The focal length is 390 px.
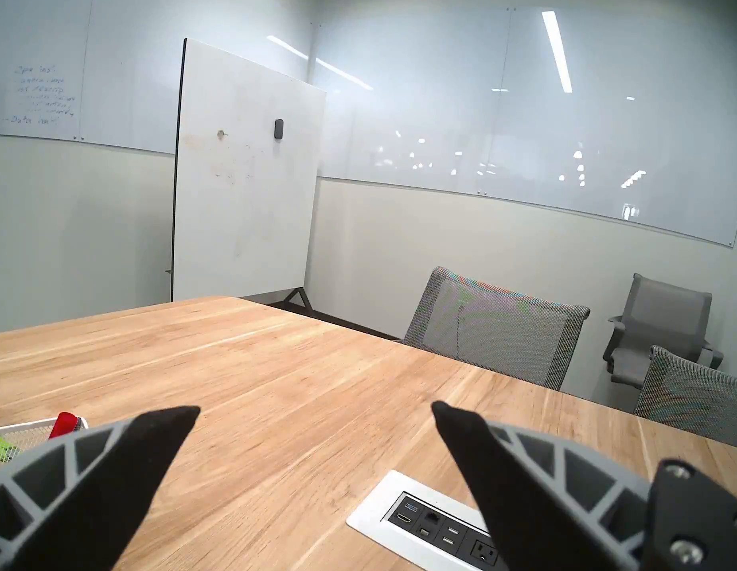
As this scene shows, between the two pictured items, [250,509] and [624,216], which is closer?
[250,509]

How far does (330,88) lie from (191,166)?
4.834 ft

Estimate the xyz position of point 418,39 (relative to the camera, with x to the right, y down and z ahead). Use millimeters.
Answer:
(365, -1689, 2619)

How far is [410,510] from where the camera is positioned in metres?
0.43

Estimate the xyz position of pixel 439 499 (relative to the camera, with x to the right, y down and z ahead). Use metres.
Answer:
(0.092, 0.260, 0.456)

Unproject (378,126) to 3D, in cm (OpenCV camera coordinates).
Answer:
(8.6, -115.8, 282.9)

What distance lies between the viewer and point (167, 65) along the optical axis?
2.00 meters

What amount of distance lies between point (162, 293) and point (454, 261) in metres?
1.94

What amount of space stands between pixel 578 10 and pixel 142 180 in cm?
275.2

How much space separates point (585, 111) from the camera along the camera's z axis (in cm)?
221.0

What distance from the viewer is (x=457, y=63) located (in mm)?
2523

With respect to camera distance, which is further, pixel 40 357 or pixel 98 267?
pixel 98 267

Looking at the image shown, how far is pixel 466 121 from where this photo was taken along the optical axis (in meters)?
2.54

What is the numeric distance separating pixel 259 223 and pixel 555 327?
2041 millimetres

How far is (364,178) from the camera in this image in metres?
2.94

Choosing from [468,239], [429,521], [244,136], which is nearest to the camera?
[429,521]

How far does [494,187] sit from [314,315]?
64.94 inches

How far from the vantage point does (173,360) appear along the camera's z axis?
2.211 ft

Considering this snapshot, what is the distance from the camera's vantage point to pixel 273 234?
268.0 cm

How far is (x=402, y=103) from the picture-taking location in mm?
2729

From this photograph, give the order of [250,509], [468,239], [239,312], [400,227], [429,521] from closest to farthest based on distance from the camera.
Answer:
[250,509] → [429,521] → [239,312] → [468,239] → [400,227]

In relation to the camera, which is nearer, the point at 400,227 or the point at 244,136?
the point at 244,136
